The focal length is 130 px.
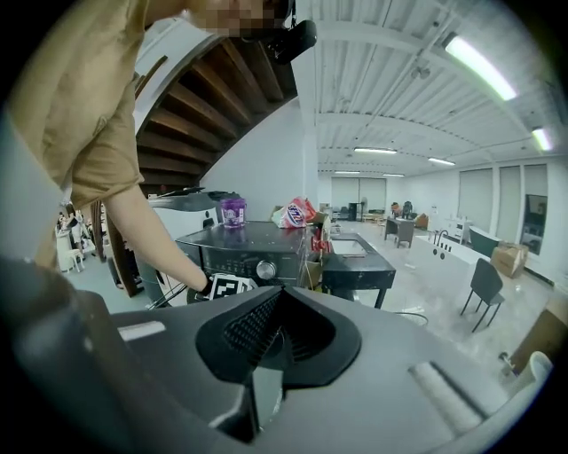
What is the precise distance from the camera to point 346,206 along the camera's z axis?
520.4 centimetres

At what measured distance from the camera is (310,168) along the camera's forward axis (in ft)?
6.994

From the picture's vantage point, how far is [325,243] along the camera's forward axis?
1015mm

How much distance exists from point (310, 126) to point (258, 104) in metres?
0.974

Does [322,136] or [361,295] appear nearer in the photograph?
[361,295]

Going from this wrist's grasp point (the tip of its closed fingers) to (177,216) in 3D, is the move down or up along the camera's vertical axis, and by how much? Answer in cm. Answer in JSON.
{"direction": "up", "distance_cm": 7.9}

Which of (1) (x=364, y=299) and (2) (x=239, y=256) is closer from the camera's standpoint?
(2) (x=239, y=256)

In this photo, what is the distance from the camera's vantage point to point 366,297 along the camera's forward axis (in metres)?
1.476

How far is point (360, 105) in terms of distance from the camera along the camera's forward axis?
163.2 cm

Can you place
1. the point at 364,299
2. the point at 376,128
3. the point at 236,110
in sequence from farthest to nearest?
the point at 376,128 → the point at 364,299 → the point at 236,110

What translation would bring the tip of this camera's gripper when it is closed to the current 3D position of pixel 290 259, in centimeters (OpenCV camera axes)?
(2.5, 7.0, 31.3)

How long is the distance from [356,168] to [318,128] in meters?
2.807

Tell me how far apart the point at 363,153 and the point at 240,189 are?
416.6 centimetres

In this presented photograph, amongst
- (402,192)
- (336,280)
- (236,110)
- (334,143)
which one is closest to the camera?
(336,280)

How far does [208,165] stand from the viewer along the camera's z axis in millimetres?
1830

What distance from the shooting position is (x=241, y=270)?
1.461ft

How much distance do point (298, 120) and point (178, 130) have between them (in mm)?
1483

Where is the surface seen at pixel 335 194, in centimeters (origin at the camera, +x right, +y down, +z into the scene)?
(202.2, -107.1, 518.3)

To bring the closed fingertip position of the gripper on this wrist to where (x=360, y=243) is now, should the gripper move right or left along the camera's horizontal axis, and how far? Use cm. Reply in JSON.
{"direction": "right", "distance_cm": 79.9}

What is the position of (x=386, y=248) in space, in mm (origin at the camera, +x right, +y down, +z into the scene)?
(2624, 719, 2948)

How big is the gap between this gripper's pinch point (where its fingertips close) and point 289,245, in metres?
0.380

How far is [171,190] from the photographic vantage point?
1.639m

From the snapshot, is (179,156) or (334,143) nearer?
(179,156)

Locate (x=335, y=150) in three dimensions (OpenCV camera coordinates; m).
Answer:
(1.554, -2.204, 3.748)

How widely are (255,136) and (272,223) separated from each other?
4.814ft

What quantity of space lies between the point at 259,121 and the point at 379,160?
4.714 metres

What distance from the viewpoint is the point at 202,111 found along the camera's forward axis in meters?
0.980
